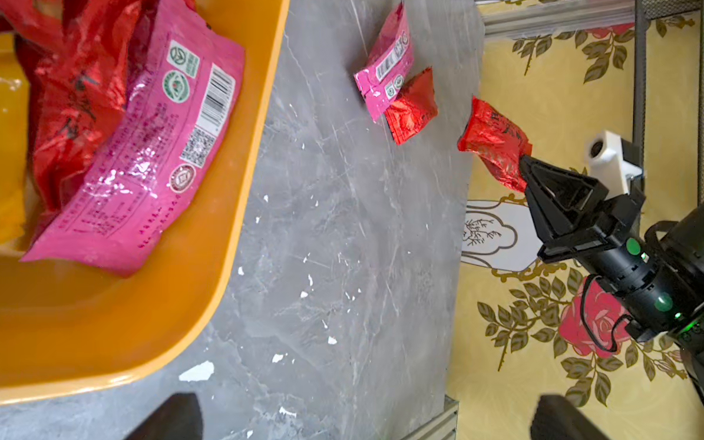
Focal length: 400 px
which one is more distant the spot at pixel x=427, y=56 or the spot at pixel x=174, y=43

The spot at pixel x=427, y=56 is further away.

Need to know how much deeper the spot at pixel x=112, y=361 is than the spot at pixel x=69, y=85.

Close to 0.030 m.

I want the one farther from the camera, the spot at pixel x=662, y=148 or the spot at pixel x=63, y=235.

The spot at pixel x=662, y=148 is further away.

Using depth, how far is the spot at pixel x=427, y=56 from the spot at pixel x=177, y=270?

My estimate is 0.474 m.

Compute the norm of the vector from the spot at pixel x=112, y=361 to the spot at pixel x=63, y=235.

I'd say 0.058 m.

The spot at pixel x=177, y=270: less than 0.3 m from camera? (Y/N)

Y

